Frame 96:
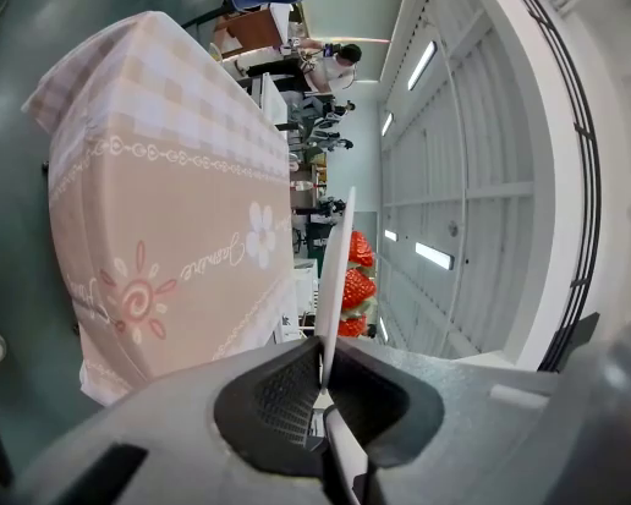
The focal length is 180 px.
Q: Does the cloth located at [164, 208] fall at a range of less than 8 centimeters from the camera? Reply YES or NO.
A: NO
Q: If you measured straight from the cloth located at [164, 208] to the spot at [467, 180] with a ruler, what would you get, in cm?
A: Roughly 292.6 centimeters in a straight line.
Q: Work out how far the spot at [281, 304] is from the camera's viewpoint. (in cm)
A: That's 62.3 centimeters.
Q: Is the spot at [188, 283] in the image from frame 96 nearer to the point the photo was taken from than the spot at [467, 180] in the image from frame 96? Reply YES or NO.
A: YES
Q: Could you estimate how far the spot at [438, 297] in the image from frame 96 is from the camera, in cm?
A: Roughly 291.2 centimeters from the viewpoint.
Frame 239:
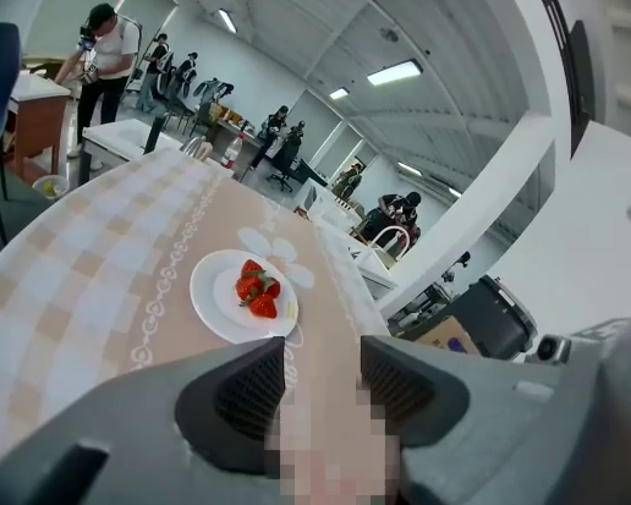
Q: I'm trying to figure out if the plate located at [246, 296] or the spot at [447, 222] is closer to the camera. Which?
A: That's the plate located at [246, 296].
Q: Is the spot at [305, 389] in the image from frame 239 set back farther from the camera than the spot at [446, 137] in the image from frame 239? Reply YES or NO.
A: NO
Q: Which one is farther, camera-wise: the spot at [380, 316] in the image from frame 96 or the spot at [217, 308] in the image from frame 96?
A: The spot at [380, 316] in the image from frame 96 sits farther back.
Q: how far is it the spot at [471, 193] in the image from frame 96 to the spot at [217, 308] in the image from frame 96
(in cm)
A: Approximately 258.3 centimeters.
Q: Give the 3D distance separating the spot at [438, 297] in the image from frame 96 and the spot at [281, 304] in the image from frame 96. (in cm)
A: Close to 333.4 centimeters.
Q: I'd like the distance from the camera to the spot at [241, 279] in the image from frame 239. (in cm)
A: It's 24.2 centimeters away.
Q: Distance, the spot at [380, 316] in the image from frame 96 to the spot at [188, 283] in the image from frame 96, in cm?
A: I get 549.9 centimeters.
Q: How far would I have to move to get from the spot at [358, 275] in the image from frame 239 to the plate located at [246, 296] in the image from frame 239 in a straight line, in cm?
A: Around 36.9 centimeters, point to point.
